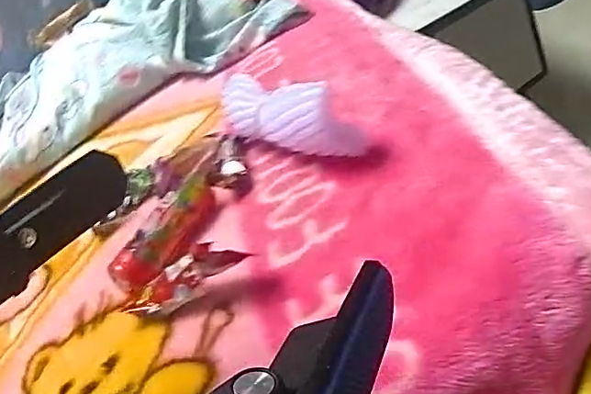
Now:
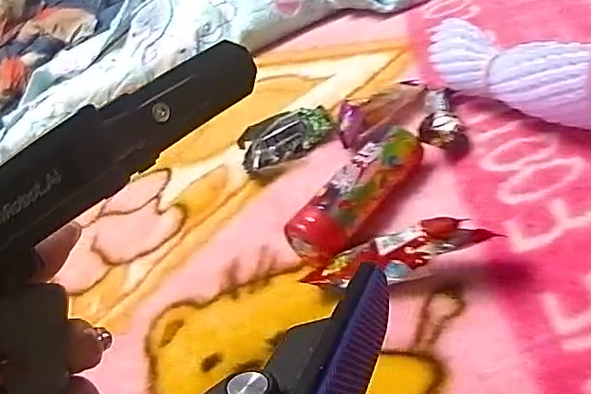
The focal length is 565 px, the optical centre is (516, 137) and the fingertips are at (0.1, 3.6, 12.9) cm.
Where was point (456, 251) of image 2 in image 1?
[221, 272]
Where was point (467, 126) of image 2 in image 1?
[252, 167]
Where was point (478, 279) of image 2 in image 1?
[241, 294]
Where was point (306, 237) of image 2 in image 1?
[123, 276]
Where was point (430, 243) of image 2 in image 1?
[197, 267]
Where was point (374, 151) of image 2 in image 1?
[172, 197]
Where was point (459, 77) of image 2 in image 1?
[241, 125]
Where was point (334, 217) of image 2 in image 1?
[141, 256]
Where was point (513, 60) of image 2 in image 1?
[269, 104]
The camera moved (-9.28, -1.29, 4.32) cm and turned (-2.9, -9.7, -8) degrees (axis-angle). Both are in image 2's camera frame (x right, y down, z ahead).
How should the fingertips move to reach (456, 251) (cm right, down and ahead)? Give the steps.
Match in image 1: (221, 272)
Lens distortion: too large to triangulate
Depth by eye: about 27.6 cm
Right of the camera = (x - centre x) * depth / focal length = (456 - 516) * 27.6 / 565 = -2.9 cm
Down from the camera = (y - centre y) * depth / focal length = (251 - 137) * 27.6 / 565 = 5.6 cm
From the fingertips = (right, down, depth) - fingertips = (-2.9, 5.6, 27.6) - (0.1, 3.6, 12.9) = (-3.0, 2.0, 14.7) cm
Is that point where the fingertips would close? no
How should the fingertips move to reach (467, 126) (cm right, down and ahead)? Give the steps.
Match in image 1: (252, 167)
Lens distortion: too large to triangulate
Depth by eye: about 35.9 cm
Right of the camera = (x - centre x) * depth / focal length = (467 - 516) * 35.9 / 565 = -3.1 cm
Down from the camera = (y - centre y) * depth / focal length = (126 - 137) * 35.9 / 565 = -0.7 cm
From the fingertips = (right, down, depth) - fingertips = (-3.1, -0.7, 35.9) - (0.1, 3.6, 12.9) = (-3.2, -4.3, 23.0) cm
Is that point where the fingertips would close? no
